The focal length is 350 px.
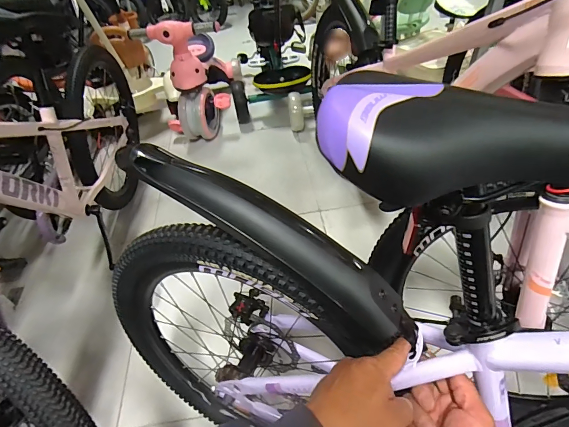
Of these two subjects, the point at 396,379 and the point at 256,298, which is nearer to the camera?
the point at 396,379

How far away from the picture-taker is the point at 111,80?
1.18 meters

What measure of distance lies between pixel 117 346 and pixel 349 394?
2.781ft

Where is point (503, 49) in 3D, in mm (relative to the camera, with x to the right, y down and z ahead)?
(323, -242, 521)

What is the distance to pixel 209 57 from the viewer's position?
1522 mm

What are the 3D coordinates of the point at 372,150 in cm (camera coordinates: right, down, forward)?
(5.8, -4.2, 23.3)

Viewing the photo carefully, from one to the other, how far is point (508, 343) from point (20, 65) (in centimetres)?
138.8

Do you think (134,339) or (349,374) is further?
(134,339)

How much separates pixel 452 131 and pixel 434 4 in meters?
1.70

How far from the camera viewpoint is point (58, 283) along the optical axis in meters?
1.11

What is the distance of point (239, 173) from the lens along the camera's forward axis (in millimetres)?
1425

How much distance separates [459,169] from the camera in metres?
0.23

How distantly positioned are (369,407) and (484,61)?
1.750ft

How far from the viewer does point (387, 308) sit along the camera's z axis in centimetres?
39.4

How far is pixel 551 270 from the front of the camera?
1.666 ft

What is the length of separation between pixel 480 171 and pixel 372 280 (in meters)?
0.19

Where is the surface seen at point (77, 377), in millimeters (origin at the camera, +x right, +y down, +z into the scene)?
(-539, 427, 917)

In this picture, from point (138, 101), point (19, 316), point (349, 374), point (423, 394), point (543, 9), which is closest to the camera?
point (349, 374)

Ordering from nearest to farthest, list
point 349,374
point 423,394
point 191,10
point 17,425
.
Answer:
point 349,374
point 423,394
point 17,425
point 191,10

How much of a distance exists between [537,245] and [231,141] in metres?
1.24

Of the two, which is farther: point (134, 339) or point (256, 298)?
point (134, 339)

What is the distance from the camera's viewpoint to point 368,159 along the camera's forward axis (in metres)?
0.24

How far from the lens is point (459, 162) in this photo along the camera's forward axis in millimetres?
229
